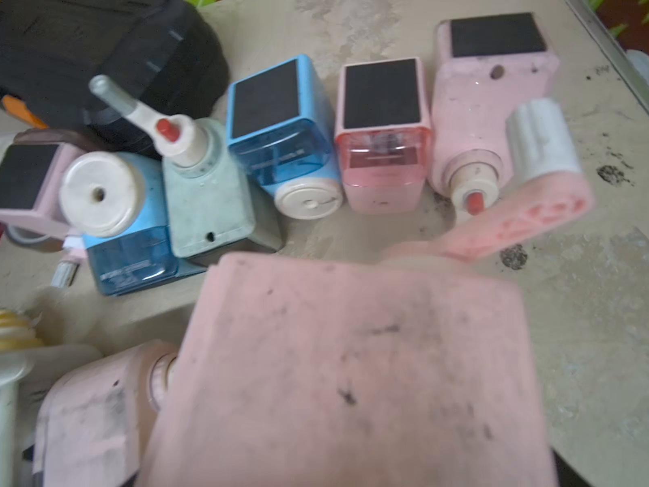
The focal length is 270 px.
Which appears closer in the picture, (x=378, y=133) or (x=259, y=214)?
(x=378, y=133)

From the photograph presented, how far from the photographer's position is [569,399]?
6.00 inches

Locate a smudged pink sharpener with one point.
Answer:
(351, 370)

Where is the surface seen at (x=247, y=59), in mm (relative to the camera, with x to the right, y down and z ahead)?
(-81, -186, 302)

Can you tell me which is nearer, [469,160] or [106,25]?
[469,160]

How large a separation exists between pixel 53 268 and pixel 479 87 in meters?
0.36

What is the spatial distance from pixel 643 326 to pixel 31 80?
0.48 m

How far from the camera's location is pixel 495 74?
0.398ft

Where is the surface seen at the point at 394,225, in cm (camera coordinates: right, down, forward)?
(5.5, -1.3, 20.9)

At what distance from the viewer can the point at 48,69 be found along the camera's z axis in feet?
0.80

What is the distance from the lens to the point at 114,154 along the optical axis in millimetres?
175

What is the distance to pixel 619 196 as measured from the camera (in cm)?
17.9

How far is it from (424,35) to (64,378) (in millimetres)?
378

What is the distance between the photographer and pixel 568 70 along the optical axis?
21.6 cm

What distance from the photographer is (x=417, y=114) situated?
14.2 cm

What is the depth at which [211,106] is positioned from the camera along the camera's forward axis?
0.28m

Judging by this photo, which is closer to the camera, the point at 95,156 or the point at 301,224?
the point at 95,156

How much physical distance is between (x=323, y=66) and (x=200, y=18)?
0.366 feet
